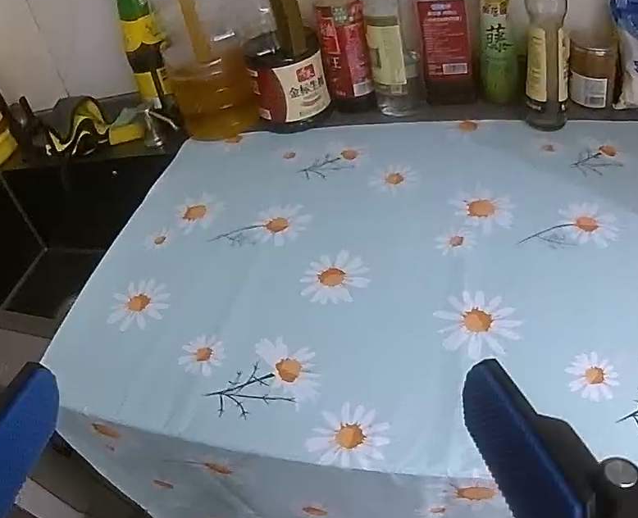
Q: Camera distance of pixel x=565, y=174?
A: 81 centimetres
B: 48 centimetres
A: B
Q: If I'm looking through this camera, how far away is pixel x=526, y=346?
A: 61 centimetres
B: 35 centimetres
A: B
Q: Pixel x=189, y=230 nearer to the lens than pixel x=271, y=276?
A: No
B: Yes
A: A
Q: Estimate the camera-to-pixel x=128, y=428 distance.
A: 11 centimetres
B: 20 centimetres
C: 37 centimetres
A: C
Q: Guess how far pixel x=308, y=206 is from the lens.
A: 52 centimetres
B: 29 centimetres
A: A
